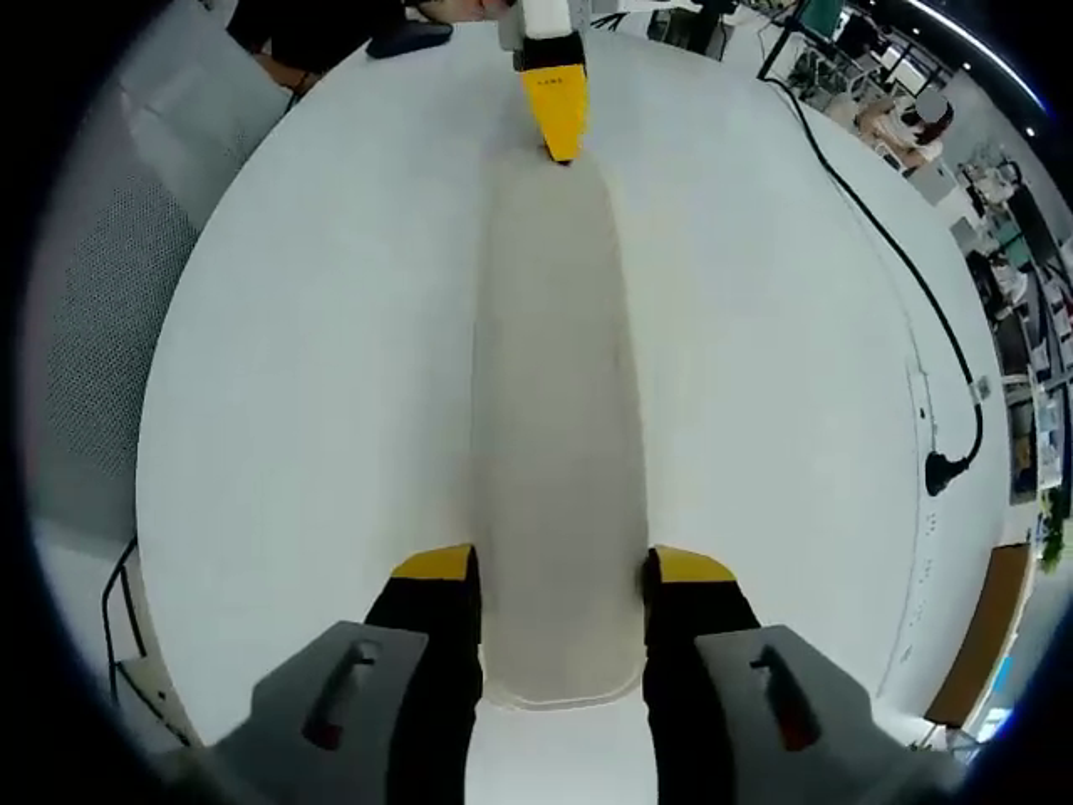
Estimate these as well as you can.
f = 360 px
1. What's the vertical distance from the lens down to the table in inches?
5.5
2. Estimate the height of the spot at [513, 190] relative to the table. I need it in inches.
0.9
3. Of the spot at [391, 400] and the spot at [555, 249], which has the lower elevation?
spot at [391, 400]
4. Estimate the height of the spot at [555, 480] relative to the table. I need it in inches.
1.2
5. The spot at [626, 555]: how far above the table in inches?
1.2
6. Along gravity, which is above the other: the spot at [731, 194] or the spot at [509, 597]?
spot at [509, 597]
